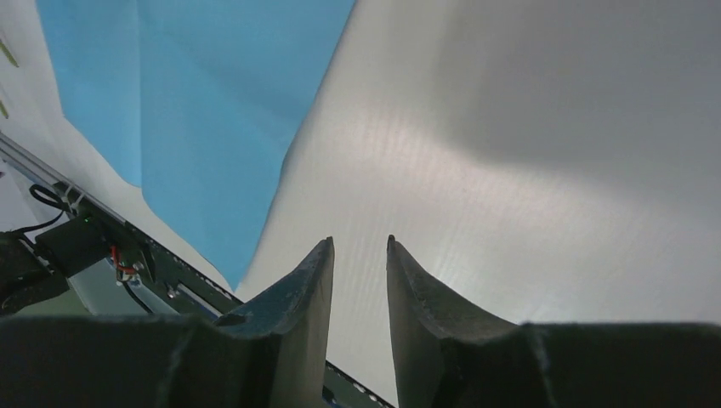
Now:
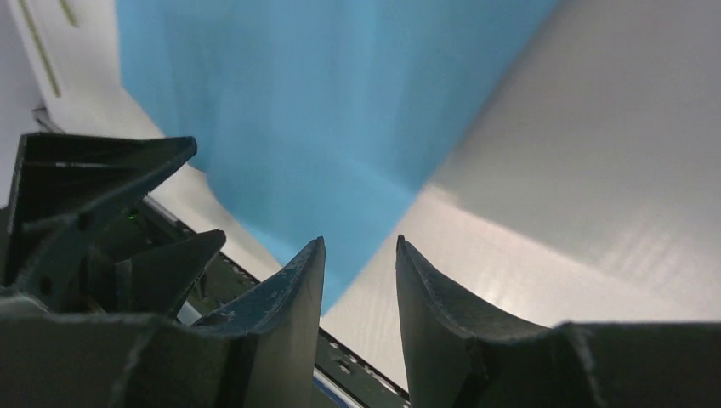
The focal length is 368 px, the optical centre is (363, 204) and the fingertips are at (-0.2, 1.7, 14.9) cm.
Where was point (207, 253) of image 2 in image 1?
[153, 247]
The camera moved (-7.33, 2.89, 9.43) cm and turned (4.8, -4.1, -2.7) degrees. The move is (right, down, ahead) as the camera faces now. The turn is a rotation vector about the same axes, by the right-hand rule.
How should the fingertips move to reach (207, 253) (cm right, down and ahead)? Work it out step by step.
In image 1: (153, 247)
Lens distortion: too large to triangulate
Estimated depth ≈ 27.6 cm
Right of the camera = (x - centre x) × depth / focal length = (207 - 363) × 27.6 / 368 = -11.7 cm
Down from the camera = (y - centre y) × depth / focal length = (253 - 204) × 27.6 / 368 = 3.7 cm
Offset = (right, down, depth) - fingertips = (-11.7, 3.7, 27.6) - (-0.2, 1.7, 14.9) = (-11.5, 2.0, 12.7) cm
Between the fingers? no
